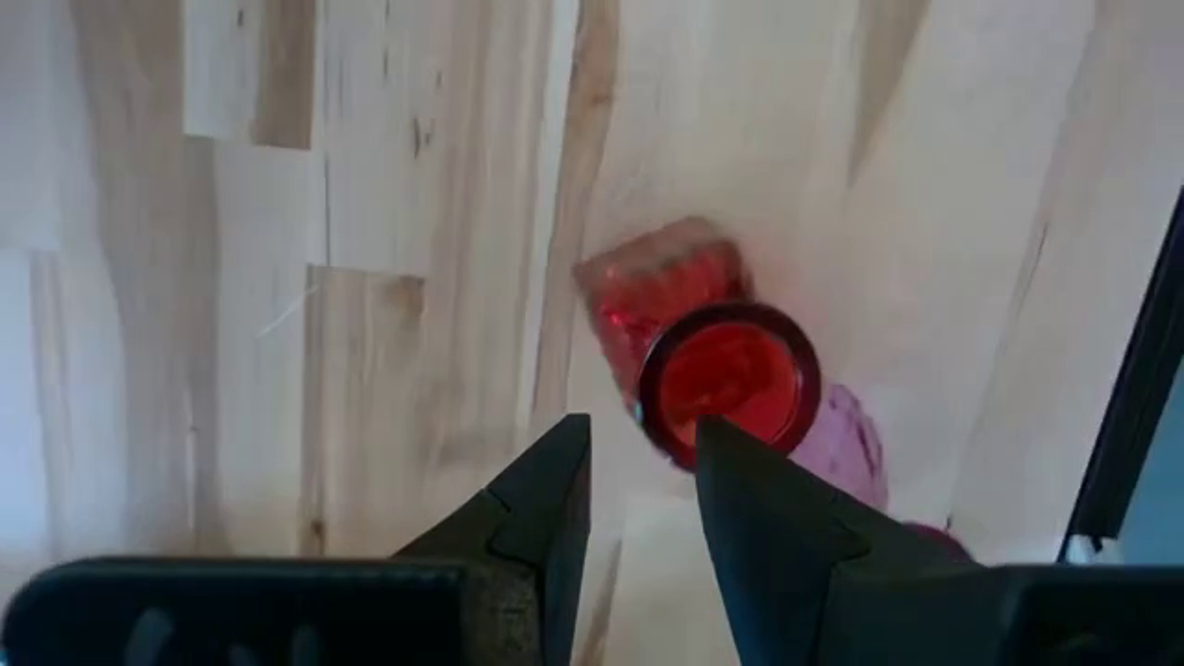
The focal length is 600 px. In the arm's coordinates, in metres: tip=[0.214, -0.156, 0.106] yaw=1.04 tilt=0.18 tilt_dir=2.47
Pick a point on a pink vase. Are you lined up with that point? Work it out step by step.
Pink vase: at (851, 448)
Spot straight below the gripper: (617, 336)
Offset right in the image ≈ 0.094 m
Offset up in the image ≈ -0.048 m
Image right, in the arm's axes = (cos(yaw), sin(yaw)) = (cos(1.04), sin(1.04)) = (0.506, 0.862)
Image up, in the arm's axes = (-sin(yaw), cos(yaw)) = (-0.862, 0.506)
Move = offset right × image right + offset up × image up = 0.094 × (0.506, 0.862) + (-0.048) × (-0.862, 0.506) = (0.089, 0.057) m
Goal = tip + move = (0.214, -0.156) + (0.089, 0.057) = (0.303, -0.099) m
Length of the move = √(0.089² + 0.057²) = 0.106 m
Lined up (within 0.02 m)? 0.106 ≥ 0.02, so no
